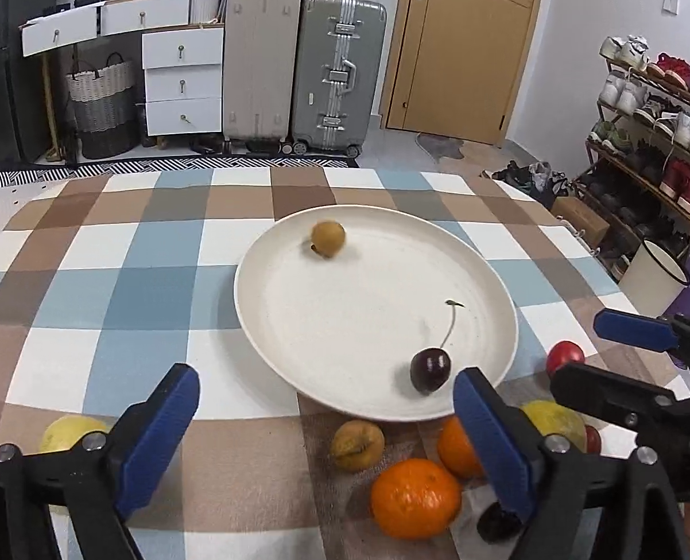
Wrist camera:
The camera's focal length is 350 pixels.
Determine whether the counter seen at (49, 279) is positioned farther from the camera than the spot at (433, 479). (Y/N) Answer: Y.
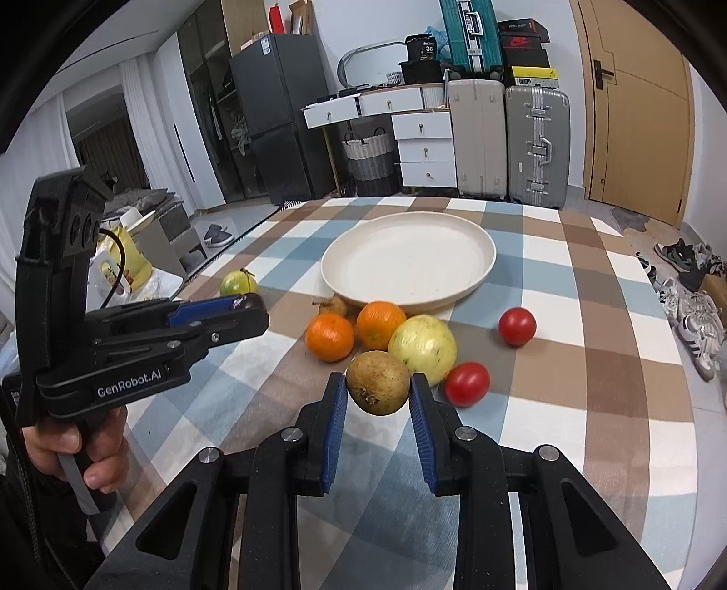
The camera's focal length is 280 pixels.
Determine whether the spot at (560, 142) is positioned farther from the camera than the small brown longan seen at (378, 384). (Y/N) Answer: Y.
